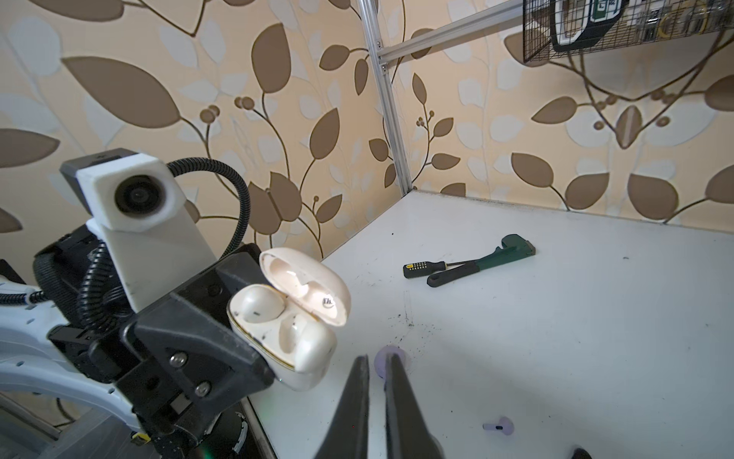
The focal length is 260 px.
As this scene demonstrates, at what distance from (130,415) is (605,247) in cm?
75.6

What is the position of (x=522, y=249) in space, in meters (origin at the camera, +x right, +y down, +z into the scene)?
(0.295, 0.051, 0.521)

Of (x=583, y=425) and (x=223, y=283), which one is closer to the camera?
(x=223, y=283)

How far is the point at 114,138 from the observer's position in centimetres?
46.0

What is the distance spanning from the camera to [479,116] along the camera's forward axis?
68.4 cm

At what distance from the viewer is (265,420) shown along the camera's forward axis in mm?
401

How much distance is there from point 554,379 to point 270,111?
73.1 cm

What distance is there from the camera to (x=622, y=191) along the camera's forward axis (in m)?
0.55

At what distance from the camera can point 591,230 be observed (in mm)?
541

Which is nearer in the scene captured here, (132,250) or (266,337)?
(266,337)

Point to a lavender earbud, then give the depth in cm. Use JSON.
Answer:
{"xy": [500, 427], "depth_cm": 30.6}

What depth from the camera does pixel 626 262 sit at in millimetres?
454

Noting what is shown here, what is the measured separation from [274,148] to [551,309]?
668 mm

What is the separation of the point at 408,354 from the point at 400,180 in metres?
0.66

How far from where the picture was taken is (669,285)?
39.9 centimetres

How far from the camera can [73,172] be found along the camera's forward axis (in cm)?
12.4

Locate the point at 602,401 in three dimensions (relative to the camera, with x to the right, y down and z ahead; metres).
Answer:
(0.271, 0.201, 0.309)

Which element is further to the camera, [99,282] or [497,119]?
[497,119]
